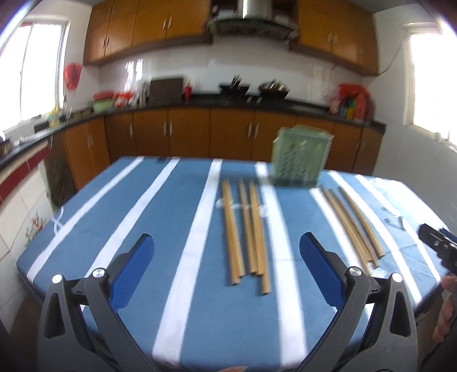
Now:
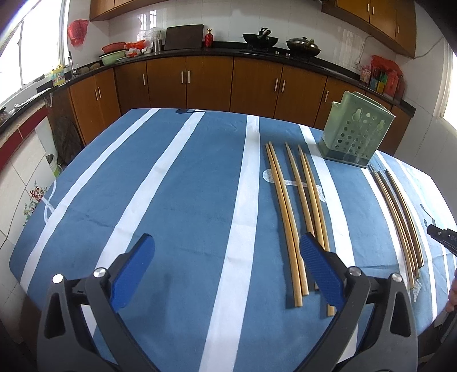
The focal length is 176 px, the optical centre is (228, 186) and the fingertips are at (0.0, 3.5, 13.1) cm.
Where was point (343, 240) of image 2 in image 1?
[280, 241]
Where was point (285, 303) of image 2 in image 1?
[225, 282]
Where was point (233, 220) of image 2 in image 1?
[190, 231]
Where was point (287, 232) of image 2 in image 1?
[228, 237]
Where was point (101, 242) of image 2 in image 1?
[96, 250]
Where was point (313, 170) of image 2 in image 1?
[260, 195]
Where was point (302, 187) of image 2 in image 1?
[246, 209]
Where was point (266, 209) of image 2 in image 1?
[215, 223]
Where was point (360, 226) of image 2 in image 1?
[298, 231]
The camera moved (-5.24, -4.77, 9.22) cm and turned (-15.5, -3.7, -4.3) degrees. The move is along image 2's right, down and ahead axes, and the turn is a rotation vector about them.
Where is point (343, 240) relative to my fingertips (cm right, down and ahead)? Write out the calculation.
Match in image 1: (280, 241)
Lens distortion: too large to triangulate
Depth by eye ≈ 18.8 cm
Right of the camera ≈ 15.3 cm
Down from the camera ≈ 7.0 cm
Offset = (right, down, depth) - fingertips = (15.3, 7.0, 18.8) - (0.0, 3.5, 13.1) = (15.3, 3.5, 5.7) cm
Between the fingers? no
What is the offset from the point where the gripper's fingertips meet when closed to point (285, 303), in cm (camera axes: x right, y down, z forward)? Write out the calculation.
Match in image 1: (225, 282)
Lens distortion: too large to triangulate
Depth by eye ≈ 13.7 cm
Right of the camera ≈ 5.6 cm
Down from the camera ≈ 11.3 cm
Offset = (right, down, depth) - fingertips = (5.6, 11.3, 13.7) - (0.0, 3.5, 13.1) = (5.6, 7.8, 0.6) cm
Between the fingers? no
